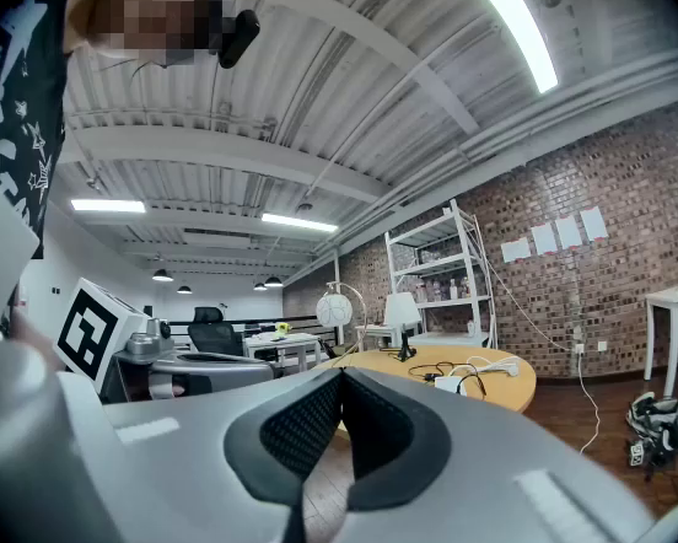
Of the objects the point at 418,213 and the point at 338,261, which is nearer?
the point at 418,213

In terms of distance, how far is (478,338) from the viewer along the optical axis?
1238mm

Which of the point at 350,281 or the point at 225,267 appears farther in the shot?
the point at 225,267

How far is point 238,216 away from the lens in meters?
3.036

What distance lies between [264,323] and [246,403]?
3.438 meters

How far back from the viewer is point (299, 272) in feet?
16.981

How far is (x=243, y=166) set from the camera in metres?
1.617

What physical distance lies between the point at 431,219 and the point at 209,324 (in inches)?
111.47

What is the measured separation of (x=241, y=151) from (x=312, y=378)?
210.0 cm

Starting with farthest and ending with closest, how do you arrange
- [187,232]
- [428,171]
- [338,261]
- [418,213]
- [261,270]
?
[261,270] > [338,261] > [187,232] > [418,213] > [428,171]

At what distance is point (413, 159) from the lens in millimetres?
2084

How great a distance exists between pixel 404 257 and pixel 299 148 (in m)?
2.018

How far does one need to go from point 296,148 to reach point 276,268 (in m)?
3.836

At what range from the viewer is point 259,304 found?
16.478 feet

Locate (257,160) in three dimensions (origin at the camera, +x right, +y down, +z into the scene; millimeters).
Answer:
(-803, -1085, 1595)

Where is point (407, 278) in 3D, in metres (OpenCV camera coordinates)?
(0.987, 0.094, 2.570)

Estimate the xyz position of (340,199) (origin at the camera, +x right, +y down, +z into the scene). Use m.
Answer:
(0.023, -1.174, 2.918)

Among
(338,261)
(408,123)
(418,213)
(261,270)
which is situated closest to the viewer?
(408,123)

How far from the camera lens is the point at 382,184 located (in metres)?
2.511

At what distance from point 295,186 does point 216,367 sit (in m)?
2.798

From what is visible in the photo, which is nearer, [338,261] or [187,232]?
[187,232]

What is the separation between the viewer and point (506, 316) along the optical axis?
142.5cm

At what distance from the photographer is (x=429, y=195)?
7.553 feet
